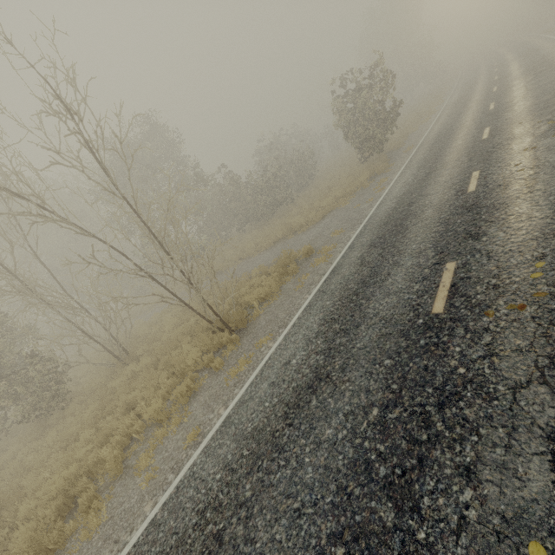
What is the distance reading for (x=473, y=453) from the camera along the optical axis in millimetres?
2859

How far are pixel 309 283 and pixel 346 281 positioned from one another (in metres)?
1.99

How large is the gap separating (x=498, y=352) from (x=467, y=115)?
17.3 metres

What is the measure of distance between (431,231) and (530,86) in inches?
516

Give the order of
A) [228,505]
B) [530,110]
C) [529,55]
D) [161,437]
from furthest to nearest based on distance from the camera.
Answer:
1. [529,55]
2. [530,110]
3. [161,437]
4. [228,505]

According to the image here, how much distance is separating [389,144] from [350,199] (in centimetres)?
827

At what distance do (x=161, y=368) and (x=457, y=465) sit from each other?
9134mm

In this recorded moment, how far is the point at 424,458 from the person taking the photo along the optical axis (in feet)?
10.0

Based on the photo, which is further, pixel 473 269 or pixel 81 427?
pixel 81 427

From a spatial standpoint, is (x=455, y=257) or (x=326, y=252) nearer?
(x=455, y=257)

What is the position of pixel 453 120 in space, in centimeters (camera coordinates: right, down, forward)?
(1058, -948, 1672)

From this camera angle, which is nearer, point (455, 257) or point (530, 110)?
point (455, 257)

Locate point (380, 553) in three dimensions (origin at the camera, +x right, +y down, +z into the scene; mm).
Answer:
(968, 2603, 2615)

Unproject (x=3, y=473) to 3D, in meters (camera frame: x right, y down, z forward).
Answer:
(-9.69, 6.93, 9.83)

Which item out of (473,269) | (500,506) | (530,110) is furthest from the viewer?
(530,110)

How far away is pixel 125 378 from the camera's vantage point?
10555 mm

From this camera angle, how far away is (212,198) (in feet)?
83.0

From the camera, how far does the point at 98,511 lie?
18.8 feet

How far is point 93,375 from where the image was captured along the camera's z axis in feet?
47.4

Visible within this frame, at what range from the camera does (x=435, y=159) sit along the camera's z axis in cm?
1199

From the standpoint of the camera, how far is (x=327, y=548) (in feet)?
9.43

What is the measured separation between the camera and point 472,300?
4508 millimetres
